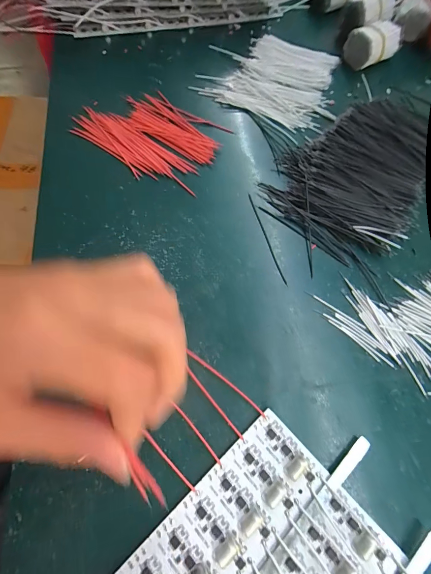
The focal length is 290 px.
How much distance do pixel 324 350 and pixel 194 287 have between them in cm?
9.7

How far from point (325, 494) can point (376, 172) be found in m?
0.23

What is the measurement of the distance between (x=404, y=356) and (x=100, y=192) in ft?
0.82

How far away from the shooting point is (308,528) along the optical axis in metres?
0.15

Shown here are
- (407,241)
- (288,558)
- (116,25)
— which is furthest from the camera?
(116,25)

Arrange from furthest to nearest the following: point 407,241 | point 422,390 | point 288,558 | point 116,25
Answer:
1. point 116,25
2. point 407,241
3. point 422,390
4. point 288,558

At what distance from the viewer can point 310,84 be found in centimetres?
29.2

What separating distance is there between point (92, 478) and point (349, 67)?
0.42m

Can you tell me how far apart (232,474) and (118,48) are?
41.4 centimetres

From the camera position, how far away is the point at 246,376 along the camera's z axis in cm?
18.5

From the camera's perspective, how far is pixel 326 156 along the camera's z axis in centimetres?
24.6

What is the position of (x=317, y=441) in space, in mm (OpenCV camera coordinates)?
(60, 91, 172)

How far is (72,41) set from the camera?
0.31 meters

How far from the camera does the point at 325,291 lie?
0.689 ft

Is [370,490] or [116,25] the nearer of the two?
[370,490]

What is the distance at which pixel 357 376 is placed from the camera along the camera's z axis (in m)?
0.19

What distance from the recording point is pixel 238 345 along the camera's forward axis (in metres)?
0.19

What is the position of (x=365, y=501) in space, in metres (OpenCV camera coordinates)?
(0.083, 0.118, 0.162)

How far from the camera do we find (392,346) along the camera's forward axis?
0.19 m

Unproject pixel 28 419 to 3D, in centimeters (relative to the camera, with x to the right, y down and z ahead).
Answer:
(-6.7, 4.7, 10.4)

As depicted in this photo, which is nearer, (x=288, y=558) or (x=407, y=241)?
(x=288, y=558)

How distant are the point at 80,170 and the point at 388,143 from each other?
257mm

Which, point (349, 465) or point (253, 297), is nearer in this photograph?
point (349, 465)
